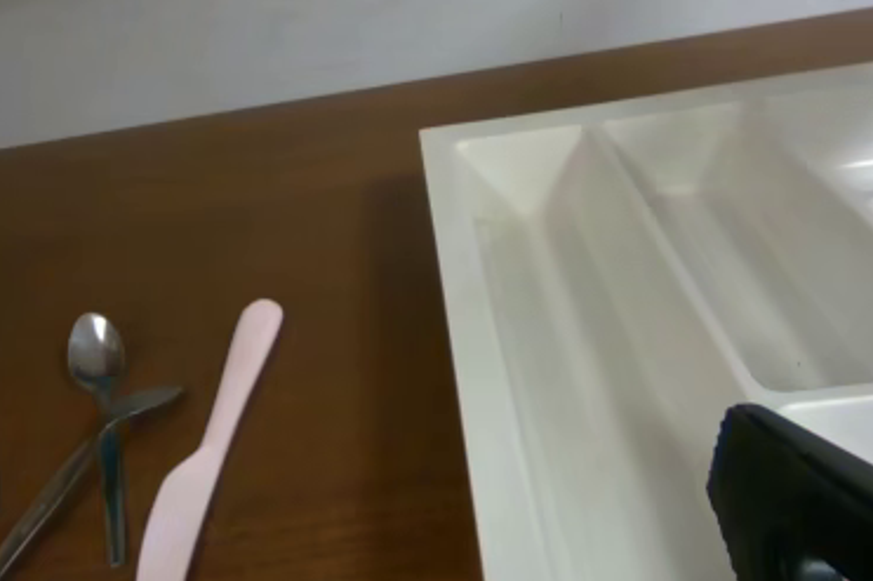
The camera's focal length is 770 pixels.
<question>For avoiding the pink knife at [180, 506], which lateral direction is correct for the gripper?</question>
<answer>right</answer>
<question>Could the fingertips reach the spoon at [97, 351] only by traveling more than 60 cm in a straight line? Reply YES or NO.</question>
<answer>NO.</answer>
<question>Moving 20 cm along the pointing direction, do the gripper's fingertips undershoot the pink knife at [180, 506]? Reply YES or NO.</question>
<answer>NO.</answer>
